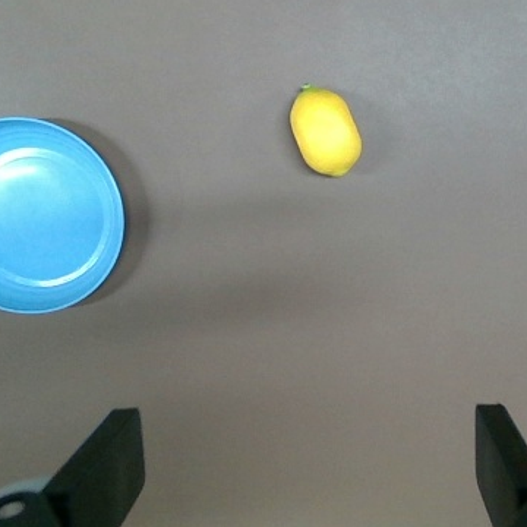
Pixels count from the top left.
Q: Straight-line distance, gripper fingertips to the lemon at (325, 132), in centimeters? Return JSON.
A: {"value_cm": 39.1}
